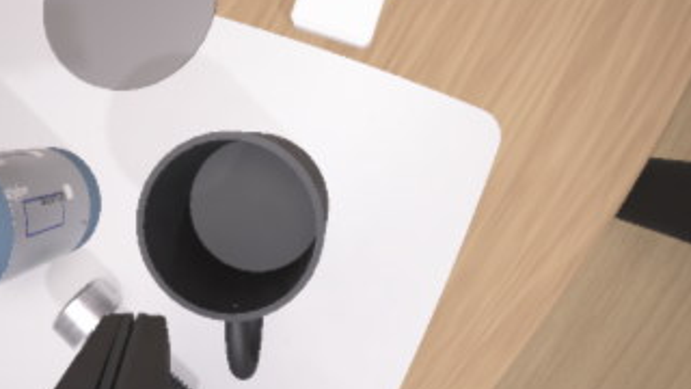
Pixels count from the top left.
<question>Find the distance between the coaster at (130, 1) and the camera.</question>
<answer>Approximately 0.270 m</answer>
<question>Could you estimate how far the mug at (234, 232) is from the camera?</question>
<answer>Approximately 0.282 m</answer>
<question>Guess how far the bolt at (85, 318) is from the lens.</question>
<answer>Approximately 0.253 m</answer>
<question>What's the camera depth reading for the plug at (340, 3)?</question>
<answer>Approximately 0.259 m</answer>
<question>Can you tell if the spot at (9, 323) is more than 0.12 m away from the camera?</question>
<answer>Yes</answer>
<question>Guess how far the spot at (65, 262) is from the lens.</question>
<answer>Approximately 0.287 m</answer>
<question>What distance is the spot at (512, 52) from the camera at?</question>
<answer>Approximately 0.279 m</answer>
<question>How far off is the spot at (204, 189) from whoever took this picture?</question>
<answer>Approximately 0.280 m</answer>
